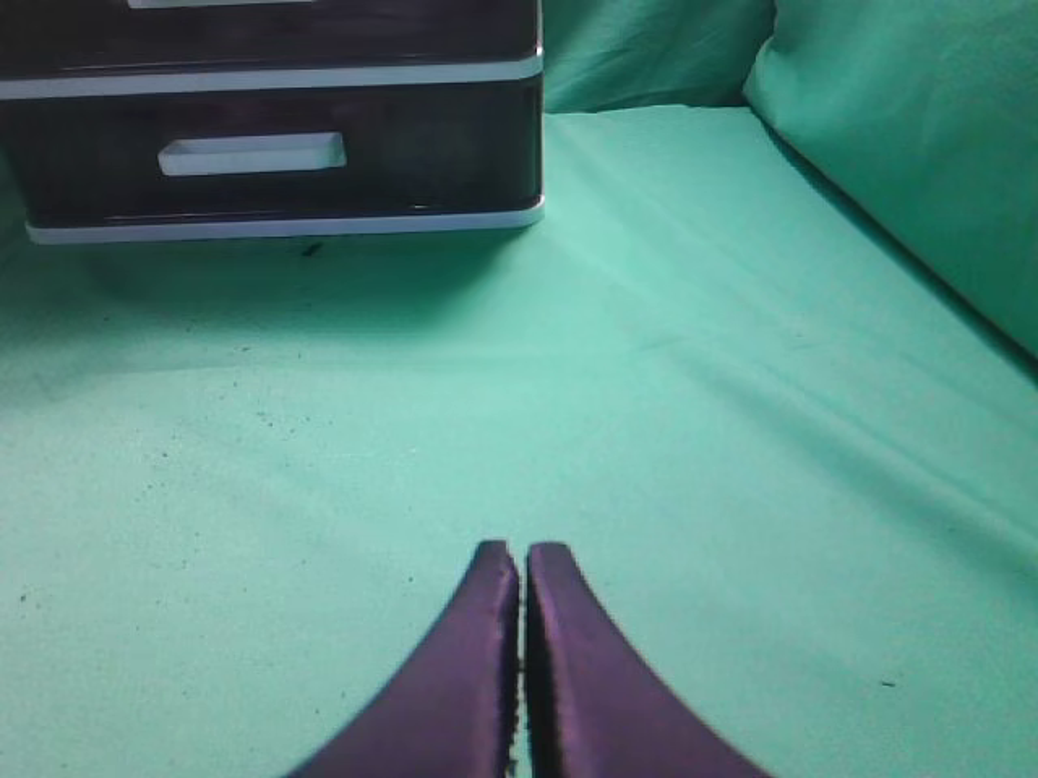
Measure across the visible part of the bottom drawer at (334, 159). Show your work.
Physical span ≈ 31.7 cm
Opposite edges: (15, 174), (540, 151)
Span in the image = √((540 − 15)² + (174 − 151)²) = 526 px
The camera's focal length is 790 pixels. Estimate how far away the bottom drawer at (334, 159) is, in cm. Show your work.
Distance = focal length × physical span / span in the image = 790 × 31.7 / 526 = 47.6 cm
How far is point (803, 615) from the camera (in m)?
0.282
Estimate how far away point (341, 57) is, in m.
0.438
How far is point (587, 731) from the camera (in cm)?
7.0
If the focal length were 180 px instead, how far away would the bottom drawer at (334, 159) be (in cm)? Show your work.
Distance = focal length × physical span / span in the image = 180 × 31.7 / 526 = 10.8 cm
